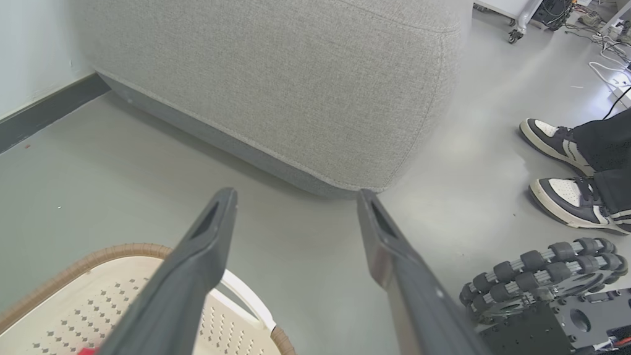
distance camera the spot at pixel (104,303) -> Its depth is about 25.6cm.
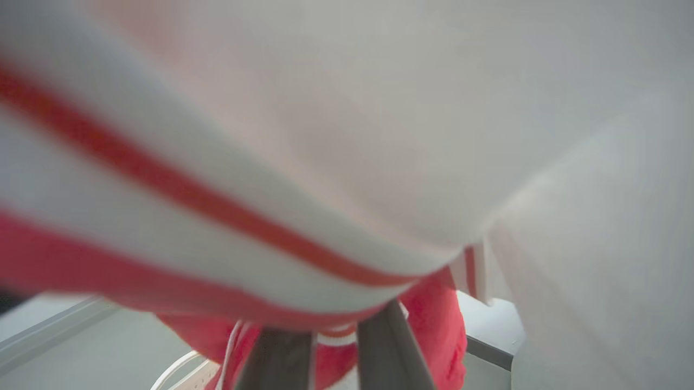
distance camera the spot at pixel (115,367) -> Its depth is about 51.3cm.
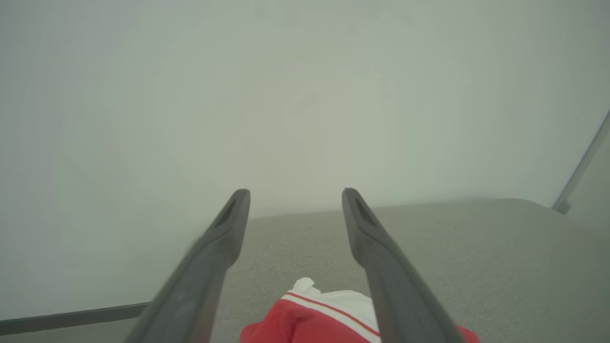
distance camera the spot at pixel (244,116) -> Its depth is about 42.6cm.
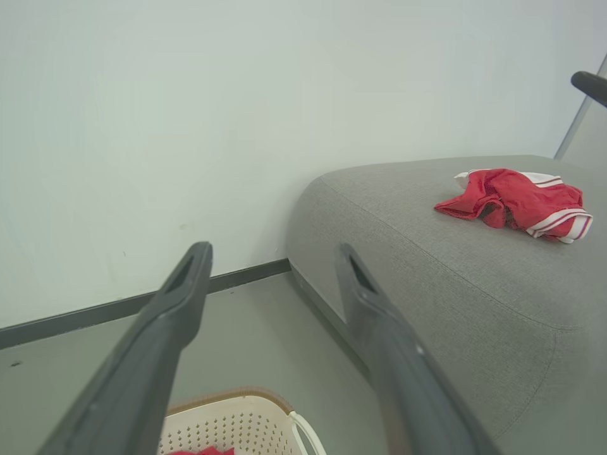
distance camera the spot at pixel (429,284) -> Its depth is about 45.0cm.
